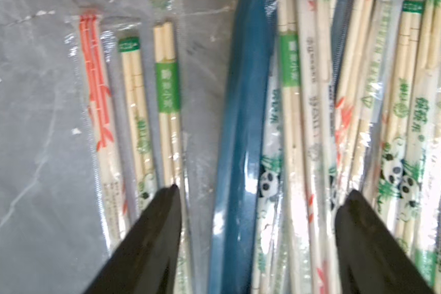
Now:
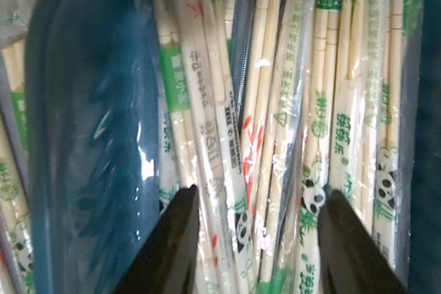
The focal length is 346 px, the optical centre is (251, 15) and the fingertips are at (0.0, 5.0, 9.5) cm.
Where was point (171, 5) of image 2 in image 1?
[294, 1]
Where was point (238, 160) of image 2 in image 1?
[333, 132]
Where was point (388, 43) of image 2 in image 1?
out of view
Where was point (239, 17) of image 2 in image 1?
[338, 16]
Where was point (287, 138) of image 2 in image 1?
[371, 118]
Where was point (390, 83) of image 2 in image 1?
out of view
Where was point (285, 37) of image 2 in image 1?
[375, 33]
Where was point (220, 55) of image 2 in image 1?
[327, 43]
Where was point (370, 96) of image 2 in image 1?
out of view
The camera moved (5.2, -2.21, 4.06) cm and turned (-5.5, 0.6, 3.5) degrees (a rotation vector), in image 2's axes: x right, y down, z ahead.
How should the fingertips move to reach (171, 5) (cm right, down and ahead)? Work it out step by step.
Same point in image 1: (294, 1)
Lens distortion: small
Without the rotation = (294, 1) rotated by (5.5, -0.6, -3.5) degrees = (289, -35)
Parallax in x = 289 - 171 = 118 px
Pixels from centre = 289 - 251 = 38 px
Depth = (focal length × move right - pixels from centre × move ahead) / parallax = (346 × 5.2 - 38 × 4.06) / 118 = (1799.2 - 154.28) / 118 = 1644.92 / 118 = 13.9 cm
Right of the camera = (x - centre x) × depth / focal length = (171 - 251) × 13.9 / 346 = -3.2 cm
Down from the camera = (y - centre y) × depth / focal length = (5 - 15) × 13.9 / 346 = -0.4 cm
Offset = (right, down, depth) - fingertips = (-3.2, -0.4, 13.9) - (0.0, 5.0, 9.5) = (-3.2, -5.4, 4.4) cm
If I closed now, would that point be between the fingertips? no
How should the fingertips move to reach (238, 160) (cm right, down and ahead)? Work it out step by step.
Same point in image 1: (333, 132)
Lens distortion: small
Without the rotation = (333, 132) rotated by (5.5, -0.6, -3.5) degrees = (333, 91)
Parallax in x = 333 - 238 = 95 px
Pixels from centre = 333 - 251 = 82 px
Depth = (focal length × move right - pixels from centre × move ahead) / parallax = (346 × 5.2 - 82 × 4.06) / 95 = (1799.2 - 332.92) / 95 = 1466.28 / 95 = 15.4 cm
Right of the camera ≈ -0.6 cm
Down from the camera ≈ 6.1 cm
Offset = (right, down, depth) - fingertips = (-0.6, 6.1, 15.4) - (0.0, 5.0, 9.5) = (-0.6, 1.1, 5.9) cm
If I closed now, would that point be between the fingertips? no
